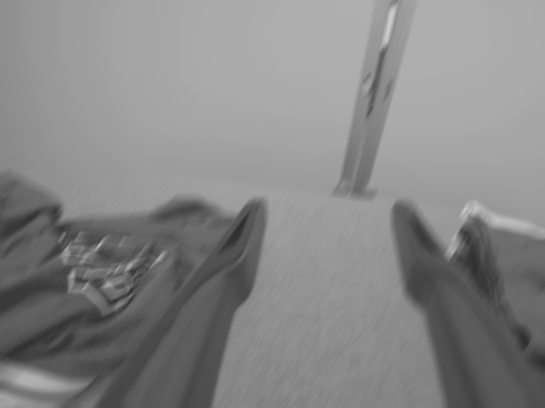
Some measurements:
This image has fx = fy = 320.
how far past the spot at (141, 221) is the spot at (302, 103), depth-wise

Around 38.5 centimeters

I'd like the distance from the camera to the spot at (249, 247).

Around 8.6 centimeters

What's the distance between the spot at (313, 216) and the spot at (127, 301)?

Around 23.2 centimeters

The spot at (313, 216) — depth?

Around 39.4 centimeters

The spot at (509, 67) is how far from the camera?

Around 61.3 centimeters

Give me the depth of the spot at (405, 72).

Around 64.6 centimeters

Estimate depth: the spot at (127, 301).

Around 22.0 centimeters

